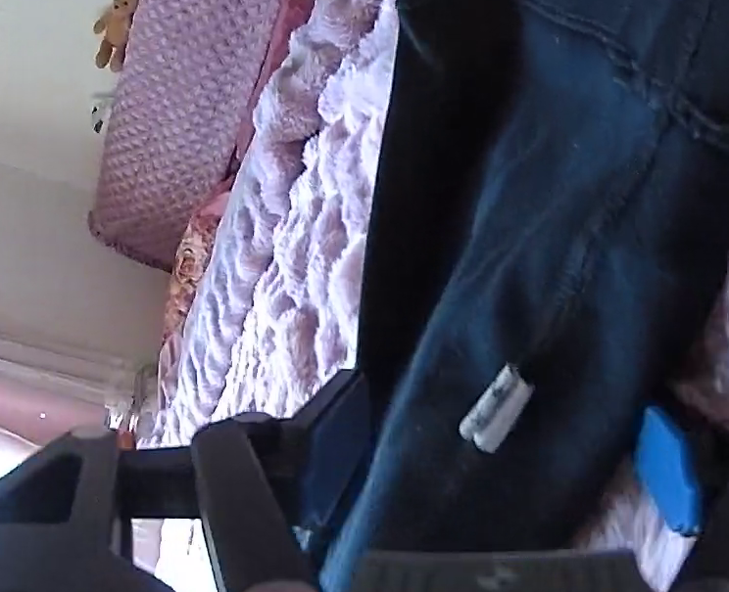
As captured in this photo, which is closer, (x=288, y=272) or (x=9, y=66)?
(x=288, y=272)

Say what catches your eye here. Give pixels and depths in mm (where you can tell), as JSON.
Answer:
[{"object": "small toy bear", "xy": [117, 21], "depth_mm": 2203}, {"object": "white label", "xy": [499, 407]}, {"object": "pants", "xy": [607, 104]}]

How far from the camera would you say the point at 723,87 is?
0.293ft

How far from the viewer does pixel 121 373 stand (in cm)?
216.3

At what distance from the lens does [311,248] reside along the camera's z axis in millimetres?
613

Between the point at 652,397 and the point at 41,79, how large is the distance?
8.872ft

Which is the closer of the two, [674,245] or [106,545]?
[106,545]

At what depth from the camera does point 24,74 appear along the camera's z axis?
7.813 ft

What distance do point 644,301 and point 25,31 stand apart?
104.49 inches

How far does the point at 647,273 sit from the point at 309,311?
46.6cm

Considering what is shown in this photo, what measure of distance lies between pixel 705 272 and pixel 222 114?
7.113 feet

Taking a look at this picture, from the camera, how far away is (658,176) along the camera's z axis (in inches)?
3.92

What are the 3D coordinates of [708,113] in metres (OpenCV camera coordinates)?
(0.047, -0.025, 0.092)

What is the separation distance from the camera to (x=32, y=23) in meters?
2.256

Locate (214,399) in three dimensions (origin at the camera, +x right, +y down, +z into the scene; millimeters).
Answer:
(-253, 174, 1206)

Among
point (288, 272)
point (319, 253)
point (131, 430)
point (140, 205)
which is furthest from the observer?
point (140, 205)

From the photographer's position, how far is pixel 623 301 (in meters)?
0.108

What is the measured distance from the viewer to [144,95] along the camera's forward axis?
7.212ft
